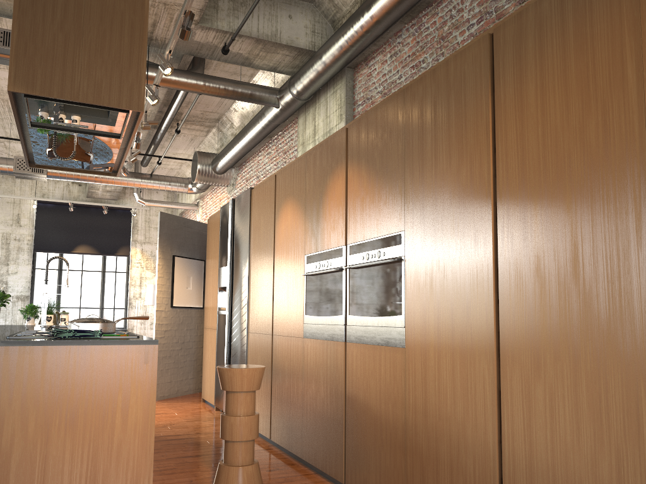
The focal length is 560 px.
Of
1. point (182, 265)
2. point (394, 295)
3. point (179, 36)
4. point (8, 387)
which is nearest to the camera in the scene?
point (8, 387)

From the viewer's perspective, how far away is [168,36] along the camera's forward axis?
660cm

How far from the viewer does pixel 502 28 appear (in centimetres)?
304

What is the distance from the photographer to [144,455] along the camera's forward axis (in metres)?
2.88

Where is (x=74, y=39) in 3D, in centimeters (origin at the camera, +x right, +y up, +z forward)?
(-132, 117, 297)

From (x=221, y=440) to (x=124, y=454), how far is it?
3594 mm

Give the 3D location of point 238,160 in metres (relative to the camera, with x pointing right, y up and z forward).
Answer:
(-1.53, 1.82, 10.19)

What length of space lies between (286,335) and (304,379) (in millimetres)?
619

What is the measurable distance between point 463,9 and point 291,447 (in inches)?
170

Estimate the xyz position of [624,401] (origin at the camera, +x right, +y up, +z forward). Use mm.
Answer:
(1224, -573, 2267)

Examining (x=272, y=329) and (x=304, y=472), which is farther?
(x=272, y=329)

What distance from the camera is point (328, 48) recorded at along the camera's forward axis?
612cm

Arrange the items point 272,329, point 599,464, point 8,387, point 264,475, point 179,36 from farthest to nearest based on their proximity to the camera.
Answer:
point 272,329 > point 264,475 > point 179,36 > point 8,387 > point 599,464

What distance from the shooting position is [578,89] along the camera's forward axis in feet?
8.39

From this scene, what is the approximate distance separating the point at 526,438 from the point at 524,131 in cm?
154

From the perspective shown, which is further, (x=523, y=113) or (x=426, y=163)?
(x=426, y=163)

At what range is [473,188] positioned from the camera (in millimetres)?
3191

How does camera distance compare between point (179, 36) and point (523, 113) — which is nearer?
point (523, 113)

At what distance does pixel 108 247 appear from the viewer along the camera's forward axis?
1585 cm

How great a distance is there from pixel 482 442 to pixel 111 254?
47.6 feet

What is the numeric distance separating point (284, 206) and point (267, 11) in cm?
252

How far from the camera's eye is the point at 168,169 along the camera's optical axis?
14.9 metres

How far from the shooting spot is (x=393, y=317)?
3.89 meters
